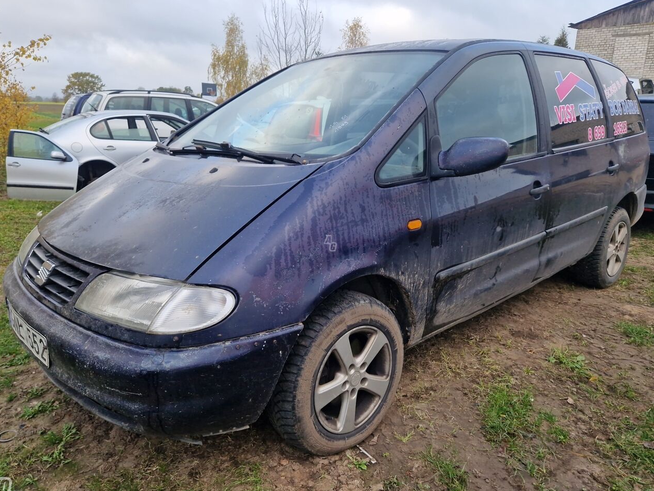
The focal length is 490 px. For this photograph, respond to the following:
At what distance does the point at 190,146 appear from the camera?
2.66 meters

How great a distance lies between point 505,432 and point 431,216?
1053 millimetres

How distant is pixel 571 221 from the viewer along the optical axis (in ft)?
10.7

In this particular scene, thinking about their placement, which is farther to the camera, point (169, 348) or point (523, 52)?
point (523, 52)

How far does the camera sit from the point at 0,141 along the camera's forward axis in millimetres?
10173

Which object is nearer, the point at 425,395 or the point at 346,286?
the point at 346,286

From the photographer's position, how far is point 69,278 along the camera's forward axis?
1951 millimetres

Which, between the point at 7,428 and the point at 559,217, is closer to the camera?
the point at 7,428

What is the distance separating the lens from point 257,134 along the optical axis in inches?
102

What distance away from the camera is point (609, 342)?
10.4ft

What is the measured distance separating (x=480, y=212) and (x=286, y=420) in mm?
1390

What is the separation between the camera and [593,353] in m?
3.03

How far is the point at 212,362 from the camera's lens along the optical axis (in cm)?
168

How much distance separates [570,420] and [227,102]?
269 centimetres

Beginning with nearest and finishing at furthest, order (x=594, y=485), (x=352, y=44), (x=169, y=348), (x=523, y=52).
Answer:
1. (x=169, y=348)
2. (x=594, y=485)
3. (x=523, y=52)
4. (x=352, y=44)

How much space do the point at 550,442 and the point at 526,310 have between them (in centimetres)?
153

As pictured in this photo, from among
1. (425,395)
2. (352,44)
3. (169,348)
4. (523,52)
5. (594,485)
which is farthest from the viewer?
(352,44)

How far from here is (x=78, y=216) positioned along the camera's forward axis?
2238 mm

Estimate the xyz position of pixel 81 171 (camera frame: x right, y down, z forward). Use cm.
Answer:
(-341, -103, 685)

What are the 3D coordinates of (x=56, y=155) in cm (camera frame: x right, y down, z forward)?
(-355, -118, 646)

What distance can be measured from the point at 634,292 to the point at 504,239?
6.72ft

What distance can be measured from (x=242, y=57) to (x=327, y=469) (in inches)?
1119

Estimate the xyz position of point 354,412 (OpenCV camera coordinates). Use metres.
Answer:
(0.12, 0.72, 2.14)
